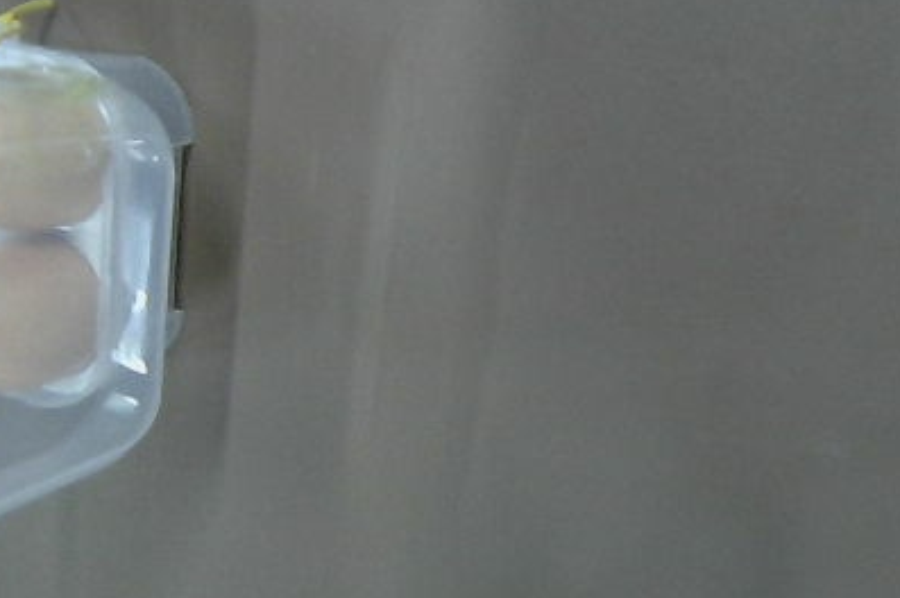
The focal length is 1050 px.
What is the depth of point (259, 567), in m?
0.336
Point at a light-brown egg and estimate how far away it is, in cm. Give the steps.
Location: (14, 311)
Endpoints: (14, 241), (14, 390)
Span in pixels = 390 - 241 = 149 px
Actual span: about 4.0 cm
Distance = focal length * actual span / span in pixels = 1050 * 4.0 / 149 = 28.2 cm
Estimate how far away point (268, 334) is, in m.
0.317
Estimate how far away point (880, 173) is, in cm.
25.8
